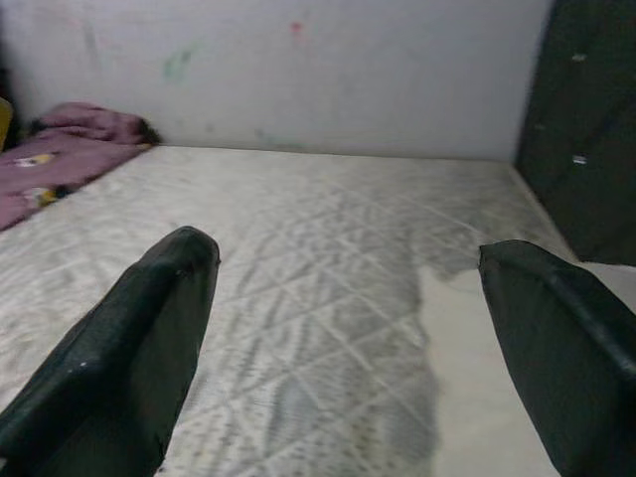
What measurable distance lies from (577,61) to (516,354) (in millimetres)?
1041

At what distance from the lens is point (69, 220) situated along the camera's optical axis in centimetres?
102.0

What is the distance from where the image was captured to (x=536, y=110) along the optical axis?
1118 millimetres

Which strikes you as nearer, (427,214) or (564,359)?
(564,359)

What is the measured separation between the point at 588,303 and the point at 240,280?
74.6 centimetres

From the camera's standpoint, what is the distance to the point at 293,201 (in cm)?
108.6

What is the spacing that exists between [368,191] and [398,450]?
751 millimetres

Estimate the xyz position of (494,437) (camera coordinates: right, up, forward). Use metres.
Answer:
(0.165, -0.192, 0.377)

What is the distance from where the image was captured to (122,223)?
3.281 ft

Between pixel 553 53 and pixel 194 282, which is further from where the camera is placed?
pixel 553 53

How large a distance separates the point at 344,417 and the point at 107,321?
0.53m

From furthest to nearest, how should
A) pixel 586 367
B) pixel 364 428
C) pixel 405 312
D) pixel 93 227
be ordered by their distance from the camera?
pixel 93 227 > pixel 405 312 > pixel 364 428 > pixel 586 367

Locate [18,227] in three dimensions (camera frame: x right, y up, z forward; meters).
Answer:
(-0.743, 0.016, 0.997)

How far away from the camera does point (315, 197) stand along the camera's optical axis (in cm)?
110.3

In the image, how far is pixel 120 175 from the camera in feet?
4.20

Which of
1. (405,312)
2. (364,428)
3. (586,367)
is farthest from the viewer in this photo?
(405,312)

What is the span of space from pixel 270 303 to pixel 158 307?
0.67m

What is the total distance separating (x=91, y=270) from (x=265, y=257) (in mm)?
356

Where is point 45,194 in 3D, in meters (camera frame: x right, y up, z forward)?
(-0.751, 0.108, 1.106)

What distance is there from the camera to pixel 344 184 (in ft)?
3.87

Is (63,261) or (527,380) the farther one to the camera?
(63,261)

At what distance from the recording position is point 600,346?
6.1cm

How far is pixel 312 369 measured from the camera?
0.60 metres
